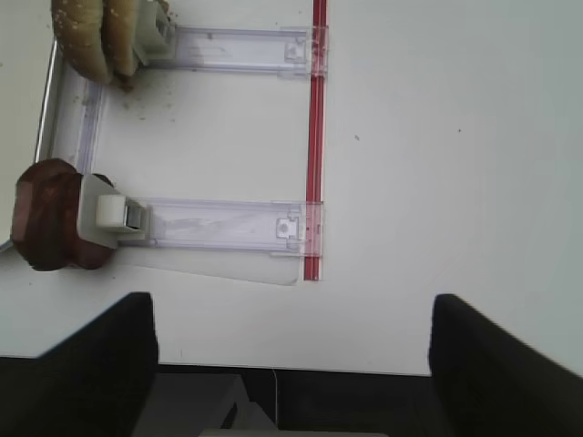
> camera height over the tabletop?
About 305 millimetres
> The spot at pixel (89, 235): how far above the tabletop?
About 50 millimetres
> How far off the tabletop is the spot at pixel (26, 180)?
About 60 millimetres
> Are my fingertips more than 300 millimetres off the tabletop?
No
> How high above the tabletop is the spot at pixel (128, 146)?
About 0 millimetres
